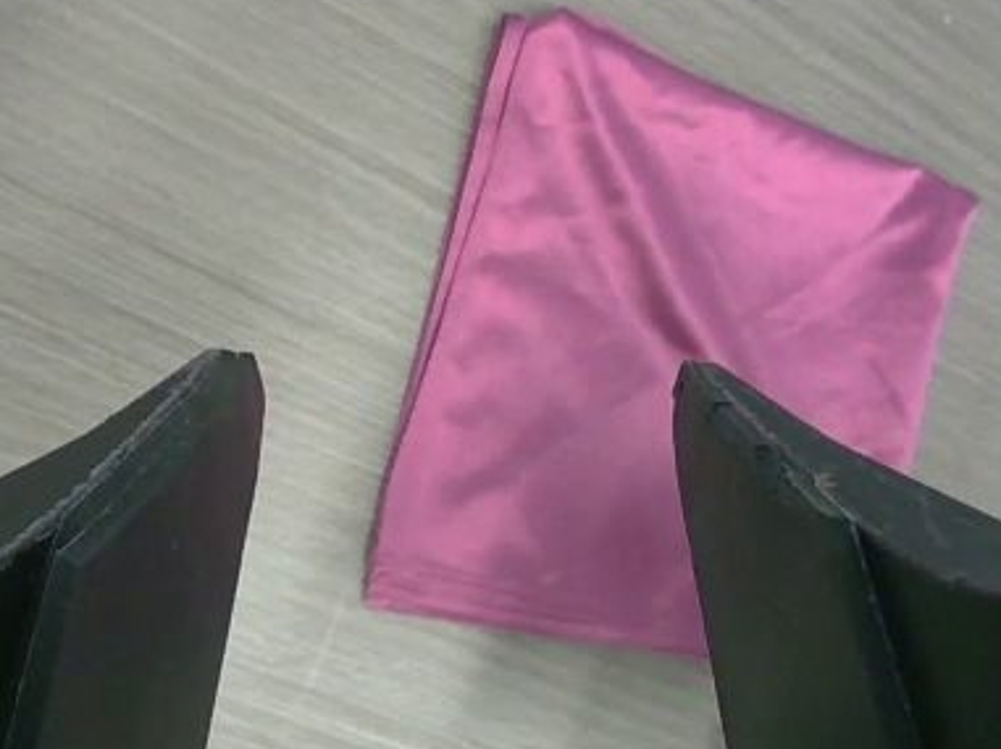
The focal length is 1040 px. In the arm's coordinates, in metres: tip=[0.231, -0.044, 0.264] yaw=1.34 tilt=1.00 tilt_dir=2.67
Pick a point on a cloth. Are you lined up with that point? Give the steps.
Cloth: pixel (650, 222)
Going straight down, the gripper lands at: (230, 361)
Error right in the picture ≈ 0.173 m
Error up in the picture ≈ 0.058 m
Picture right, in the arm's axes = (cos(yaw), sin(yaw)) = (cos(1.34), sin(1.34)) = (0.229, 0.973)
Picture up, in the arm's axes = (-sin(yaw), cos(yaw)) = (-0.973, 0.229)
Move = error right × picture right + error up × picture up = 0.173 × (0.229, 0.973) + 0.058 × (-0.973, 0.229) = (-0.017, 0.182) m
Target = tip + move = (0.231, -0.044) + (-0.017, 0.182) = (0.214, 0.138) m
Length of the move = √((-0.017)² + 0.182²) = 0.183 m
Lined up (within 0.02 m)? 0.183 ≥ 0.02, so no
